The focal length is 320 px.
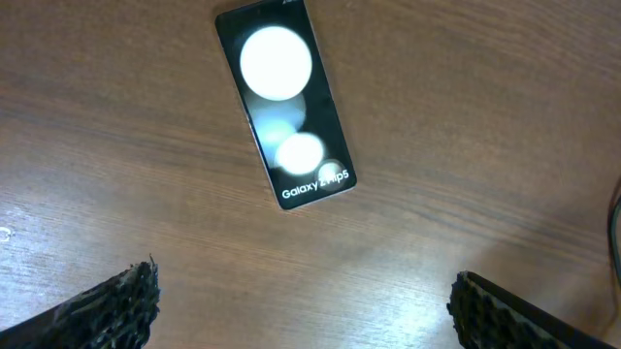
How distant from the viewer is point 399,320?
31.3cm

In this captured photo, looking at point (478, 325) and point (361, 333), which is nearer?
point (478, 325)

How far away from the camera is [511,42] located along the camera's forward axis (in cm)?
27.4

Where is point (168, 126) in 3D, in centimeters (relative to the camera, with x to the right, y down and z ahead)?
(-11.6, -4.0, 25.6)

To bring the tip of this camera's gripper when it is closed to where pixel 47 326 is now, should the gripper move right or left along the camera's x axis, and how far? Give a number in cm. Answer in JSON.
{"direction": "left", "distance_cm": 5.0}

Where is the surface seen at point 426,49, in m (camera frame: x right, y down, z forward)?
(0.099, -0.107, 0.268)

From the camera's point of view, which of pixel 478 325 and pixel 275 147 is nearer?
pixel 478 325

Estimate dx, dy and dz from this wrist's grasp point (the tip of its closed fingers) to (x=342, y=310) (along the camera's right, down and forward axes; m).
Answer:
(0.031, 0.098, 0.209)

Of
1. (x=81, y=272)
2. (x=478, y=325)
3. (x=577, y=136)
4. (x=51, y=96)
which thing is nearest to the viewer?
(x=478, y=325)

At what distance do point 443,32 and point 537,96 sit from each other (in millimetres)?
108

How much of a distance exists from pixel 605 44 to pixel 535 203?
15.6cm

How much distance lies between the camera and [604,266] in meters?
0.327

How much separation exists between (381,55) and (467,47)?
0.252 feet

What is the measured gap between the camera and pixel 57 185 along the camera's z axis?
0.255 metres

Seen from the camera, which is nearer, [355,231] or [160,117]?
[160,117]

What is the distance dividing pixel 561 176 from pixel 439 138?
0.135 m

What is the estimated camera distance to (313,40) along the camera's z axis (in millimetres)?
248

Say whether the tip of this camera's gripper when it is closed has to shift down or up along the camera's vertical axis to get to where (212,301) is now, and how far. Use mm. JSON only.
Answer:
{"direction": "down", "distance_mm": 82}

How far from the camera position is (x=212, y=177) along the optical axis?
10.53 inches

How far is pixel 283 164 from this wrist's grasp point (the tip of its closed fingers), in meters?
0.176

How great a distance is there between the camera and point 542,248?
1.036 ft

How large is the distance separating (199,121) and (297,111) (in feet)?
0.265

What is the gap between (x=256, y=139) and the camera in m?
0.259

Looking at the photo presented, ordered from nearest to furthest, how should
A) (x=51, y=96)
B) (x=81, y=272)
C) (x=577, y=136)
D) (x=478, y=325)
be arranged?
(x=478, y=325) < (x=51, y=96) < (x=81, y=272) < (x=577, y=136)

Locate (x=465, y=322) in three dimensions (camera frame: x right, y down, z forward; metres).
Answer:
(0.046, 0.044, 0.093)

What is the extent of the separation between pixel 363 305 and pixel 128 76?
289mm

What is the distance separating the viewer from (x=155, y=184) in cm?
26.3
